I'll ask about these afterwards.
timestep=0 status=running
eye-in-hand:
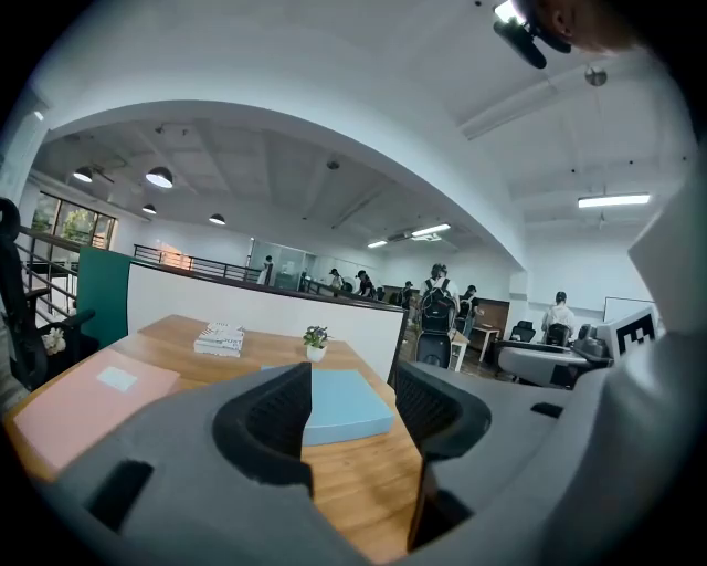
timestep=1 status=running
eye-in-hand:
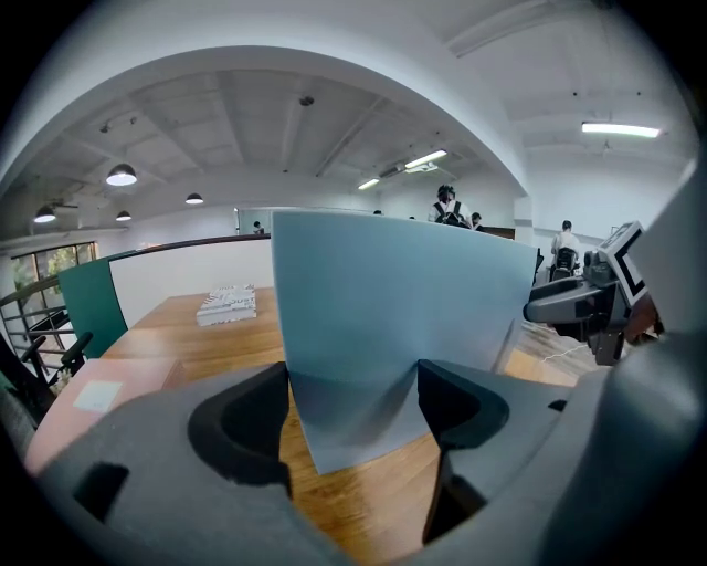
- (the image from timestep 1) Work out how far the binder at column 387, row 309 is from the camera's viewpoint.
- around 7.3 centimetres
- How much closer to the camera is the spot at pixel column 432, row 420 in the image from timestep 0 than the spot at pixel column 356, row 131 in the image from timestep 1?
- 286.7 centimetres
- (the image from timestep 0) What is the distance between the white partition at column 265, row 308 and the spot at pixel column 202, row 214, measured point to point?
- around 601.8 centimetres
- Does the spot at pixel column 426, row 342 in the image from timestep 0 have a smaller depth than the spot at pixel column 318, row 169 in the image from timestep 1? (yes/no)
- yes
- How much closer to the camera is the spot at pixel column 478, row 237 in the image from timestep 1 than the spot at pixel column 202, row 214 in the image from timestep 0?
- 404.2 centimetres
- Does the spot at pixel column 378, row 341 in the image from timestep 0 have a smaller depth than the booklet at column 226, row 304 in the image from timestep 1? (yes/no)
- no
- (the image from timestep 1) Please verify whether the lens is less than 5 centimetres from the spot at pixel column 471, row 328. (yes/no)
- no
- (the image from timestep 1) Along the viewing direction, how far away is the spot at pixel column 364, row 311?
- around 7.0 centimetres
